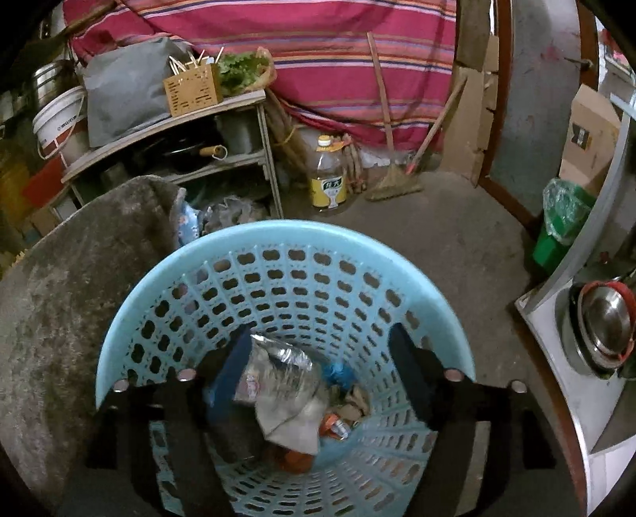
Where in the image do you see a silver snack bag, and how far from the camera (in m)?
[282,370], 0.244 m

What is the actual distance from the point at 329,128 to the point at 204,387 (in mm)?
1176

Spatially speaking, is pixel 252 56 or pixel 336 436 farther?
pixel 252 56

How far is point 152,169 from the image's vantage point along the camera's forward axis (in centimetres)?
75.6

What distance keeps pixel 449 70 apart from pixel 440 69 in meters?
0.069

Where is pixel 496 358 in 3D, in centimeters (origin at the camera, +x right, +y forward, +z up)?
(55.0, 57.0, -30.2)

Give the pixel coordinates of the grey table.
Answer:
(59,302)

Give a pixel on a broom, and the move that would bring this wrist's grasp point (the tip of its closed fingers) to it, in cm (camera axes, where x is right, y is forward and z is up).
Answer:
[393,179], offset (36.2, 98.7, 43.8)

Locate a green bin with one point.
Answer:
(557, 235)

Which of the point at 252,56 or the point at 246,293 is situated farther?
the point at 252,56

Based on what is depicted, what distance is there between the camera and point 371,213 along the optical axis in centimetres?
104.3

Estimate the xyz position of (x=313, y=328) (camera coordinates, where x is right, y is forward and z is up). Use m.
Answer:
(-0.007, 0.289, -0.081)

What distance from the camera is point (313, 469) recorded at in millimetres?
233

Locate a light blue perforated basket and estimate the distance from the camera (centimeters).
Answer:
(294, 247), 21.1 centimeters

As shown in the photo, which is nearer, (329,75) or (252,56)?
(252,56)

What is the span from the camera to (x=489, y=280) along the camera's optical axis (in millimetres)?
767

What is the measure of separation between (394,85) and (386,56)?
6.25 inches

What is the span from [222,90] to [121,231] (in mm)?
618

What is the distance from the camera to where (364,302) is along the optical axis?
0.214 metres

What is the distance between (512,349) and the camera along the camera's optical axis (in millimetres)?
575

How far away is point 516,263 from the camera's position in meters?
0.808

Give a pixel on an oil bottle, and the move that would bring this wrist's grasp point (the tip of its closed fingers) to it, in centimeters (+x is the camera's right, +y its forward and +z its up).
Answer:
[327, 175], offset (3.3, 81.6, 38.2)

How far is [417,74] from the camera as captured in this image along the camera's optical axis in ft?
2.894
